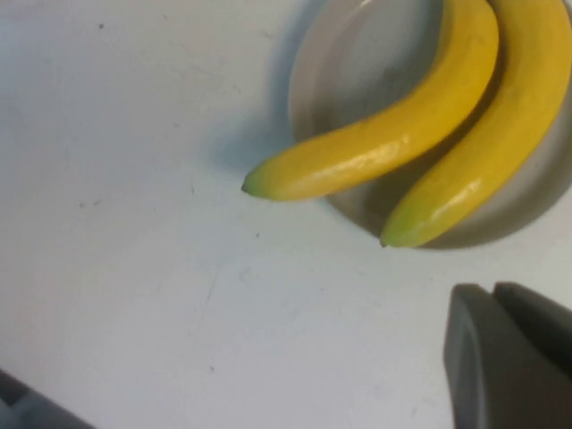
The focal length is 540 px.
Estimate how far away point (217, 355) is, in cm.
36.4
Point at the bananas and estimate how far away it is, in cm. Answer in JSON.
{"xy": [403, 134], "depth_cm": 29.3}
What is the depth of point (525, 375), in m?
0.08
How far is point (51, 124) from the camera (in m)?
0.38
